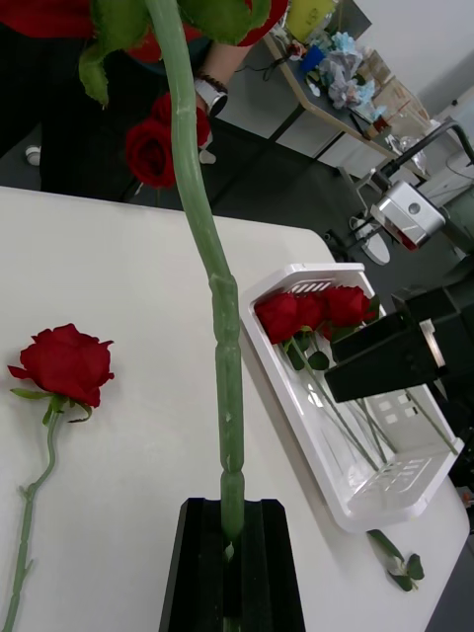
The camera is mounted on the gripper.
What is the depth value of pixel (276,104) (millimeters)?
About 2705 millimeters
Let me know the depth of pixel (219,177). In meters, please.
About 2.306 meters
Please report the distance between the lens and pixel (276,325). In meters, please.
About 0.573 meters
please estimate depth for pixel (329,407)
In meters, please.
About 0.646 meters
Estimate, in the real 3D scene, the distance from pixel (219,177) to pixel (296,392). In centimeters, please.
About 195.2 centimeters
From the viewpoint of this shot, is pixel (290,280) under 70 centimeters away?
Yes
